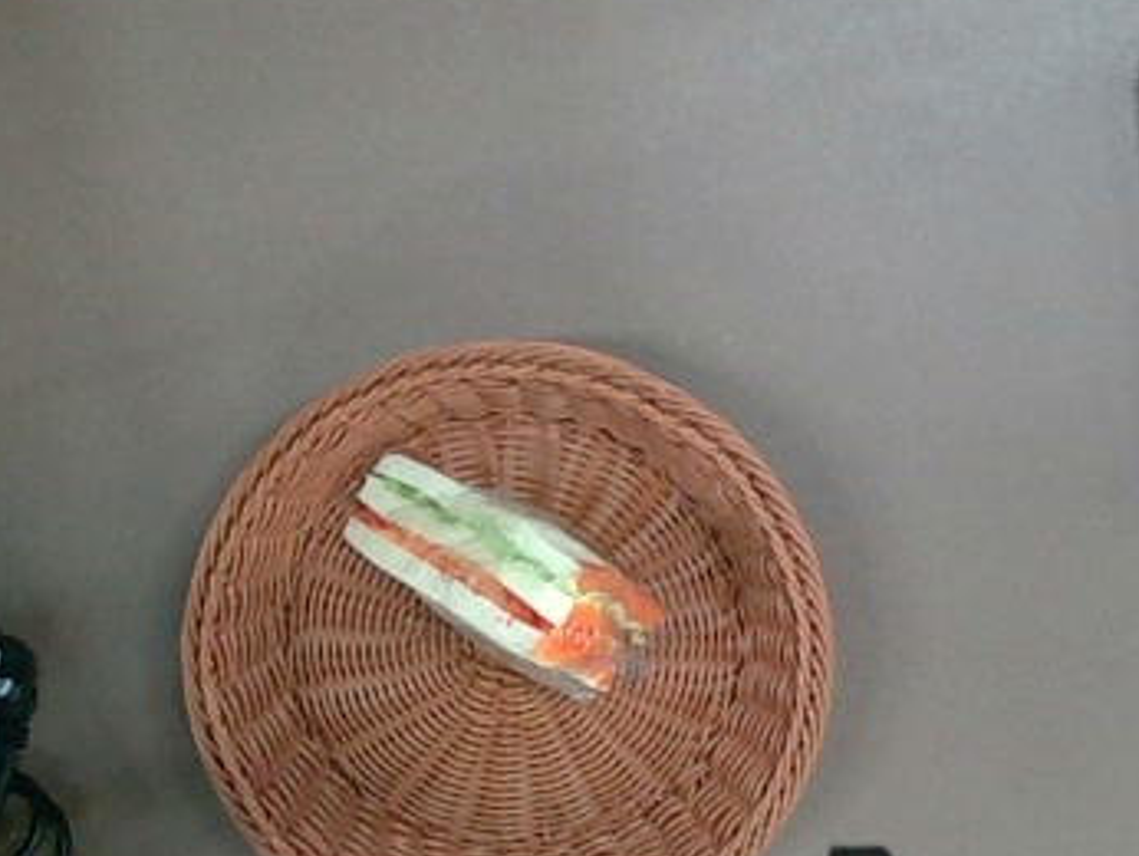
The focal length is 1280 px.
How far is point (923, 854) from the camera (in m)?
0.651
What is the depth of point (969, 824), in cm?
64.9
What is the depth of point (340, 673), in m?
0.619
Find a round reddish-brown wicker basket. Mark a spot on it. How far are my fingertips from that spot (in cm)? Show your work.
Where the fingertips would meet: pixel (526, 850), depth ≈ 16.3 cm
Round reddish-brown wicker basket: pixel (475, 818), depth ≈ 63.0 cm
Forward = object depth − fingertip depth = 63.0 − 16.3 = 46.7 cm
Right of the fingertips ≈ -6.0 cm
Down from the fingertips ≈ 13.3 cm
Total distance = √(forward² + right² + down²) = √(46.7² + (-6.0)² + 13.3²) = 48.9 cm
